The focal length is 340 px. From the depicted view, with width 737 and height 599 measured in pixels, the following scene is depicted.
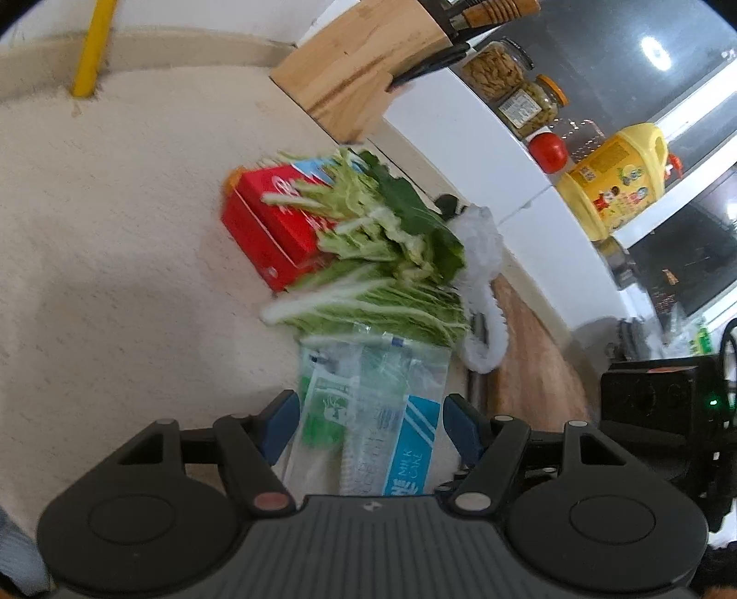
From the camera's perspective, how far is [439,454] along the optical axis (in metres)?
0.23

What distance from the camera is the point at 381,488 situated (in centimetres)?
15.1

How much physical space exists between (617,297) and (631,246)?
0.15m

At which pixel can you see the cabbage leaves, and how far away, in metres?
(382, 308), 0.215 metres

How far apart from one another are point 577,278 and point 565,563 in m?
0.61

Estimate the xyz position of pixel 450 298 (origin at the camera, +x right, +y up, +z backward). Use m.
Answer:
(0.063, 0.015, -0.273)

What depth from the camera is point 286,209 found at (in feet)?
0.59

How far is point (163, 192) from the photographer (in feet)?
0.58

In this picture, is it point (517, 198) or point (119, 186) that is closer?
point (119, 186)

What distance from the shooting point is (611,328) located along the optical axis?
22.04 inches

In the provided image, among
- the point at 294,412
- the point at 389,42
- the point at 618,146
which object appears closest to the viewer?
the point at 294,412

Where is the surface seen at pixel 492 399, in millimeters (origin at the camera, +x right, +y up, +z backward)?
(107, -73, -287)

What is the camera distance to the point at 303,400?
7.03 inches

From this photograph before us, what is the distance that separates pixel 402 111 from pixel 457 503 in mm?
539

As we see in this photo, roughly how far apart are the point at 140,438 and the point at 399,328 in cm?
17.1

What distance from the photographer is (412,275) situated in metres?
0.23

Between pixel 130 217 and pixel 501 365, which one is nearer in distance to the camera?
pixel 130 217

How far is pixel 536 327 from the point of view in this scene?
18.66 inches
